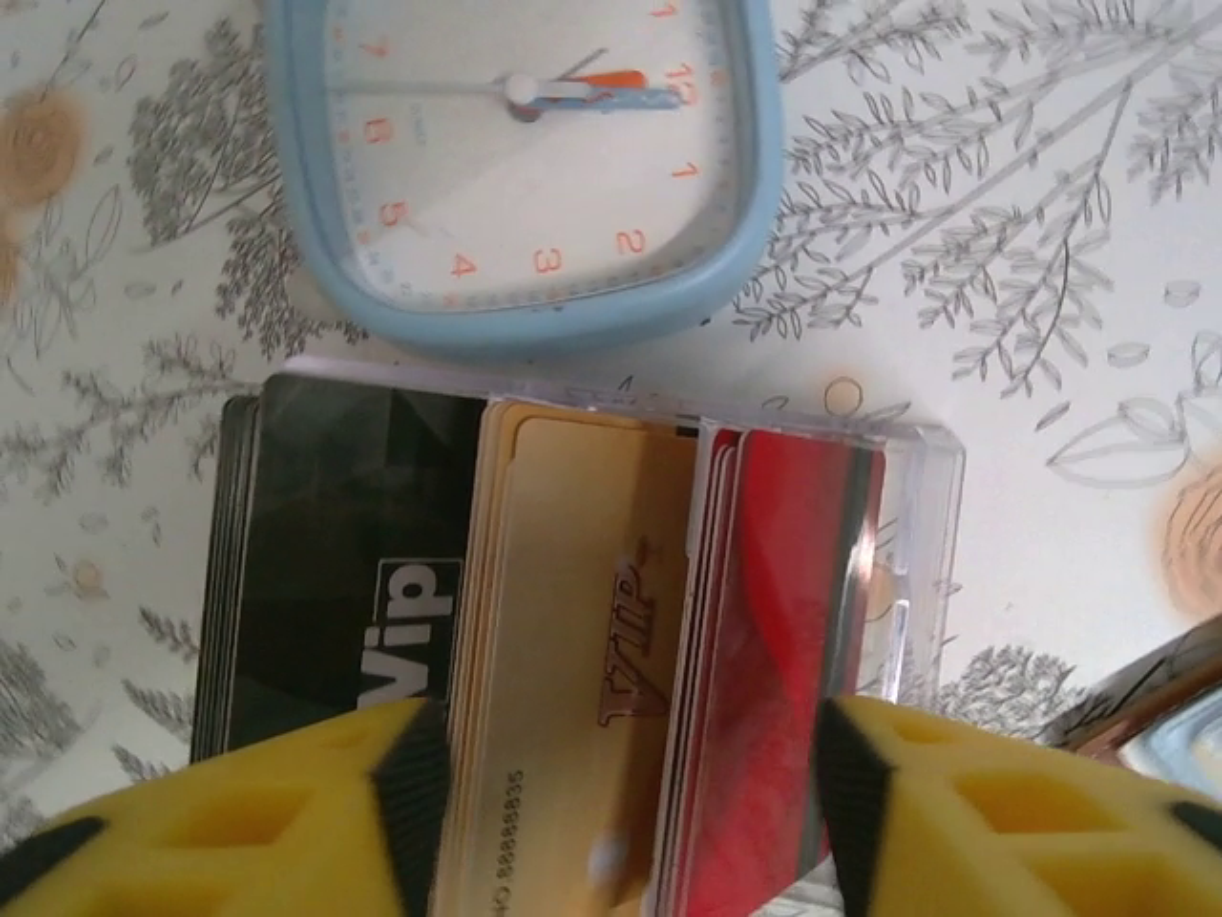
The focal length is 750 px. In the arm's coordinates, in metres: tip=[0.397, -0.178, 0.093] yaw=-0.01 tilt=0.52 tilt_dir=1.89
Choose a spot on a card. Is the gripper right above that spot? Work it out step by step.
Card: pixel (587, 581)
Going straight down, the gripper lands at: (657, 686)
Offset right in the picture ≈ -0.011 m
Offset up in the picture ≈ 0.016 m
Picture right, in the arm's axes = (cos(yaw), sin(yaw)) = (cos(-0.01), sin(-0.01)) = (1.000, -0.010)
Picture up, in the arm's axes = (-sin(yaw), cos(yaw)) = (0.010, 1.000)
Move = offset right × picture right + offset up × picture up = -0.011 × (1.000, -0.010) + 0.016 × (0.010, 1.000) = (-0.011, 0.016) m
New position = tip + move = (0.397, -0.178) + (-0.011, 0.016) = (0.386, -0.162) m
Distance to move = √((-0.011)² + 0.016²) = 0.019 m
Lined up (within 0.02 m)? 0.019 < 0.02, so yes
